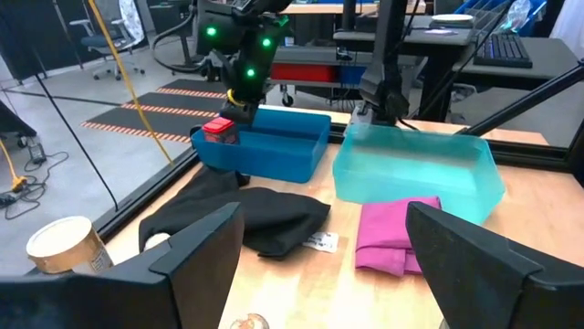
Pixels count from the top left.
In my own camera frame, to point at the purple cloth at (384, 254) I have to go down.
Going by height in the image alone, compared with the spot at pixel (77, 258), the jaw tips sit higher.
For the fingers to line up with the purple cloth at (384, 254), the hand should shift 10.6 cm to the right.
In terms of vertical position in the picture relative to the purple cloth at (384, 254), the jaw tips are further up.
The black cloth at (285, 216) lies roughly 31.0 cm from the fingertips.
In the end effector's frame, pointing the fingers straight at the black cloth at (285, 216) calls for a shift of 2.4 cm to the left and 15.0 cm down.
